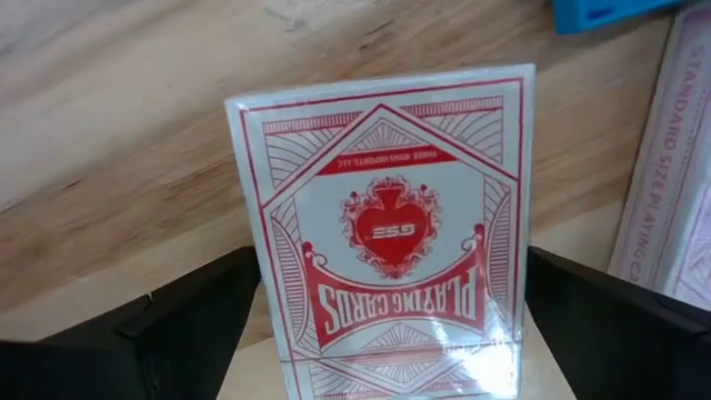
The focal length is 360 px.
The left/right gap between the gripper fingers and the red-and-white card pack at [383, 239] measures 0.4 centimeters to the left.
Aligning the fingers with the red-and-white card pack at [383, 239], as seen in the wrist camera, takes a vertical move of 2.0 centimeters up.
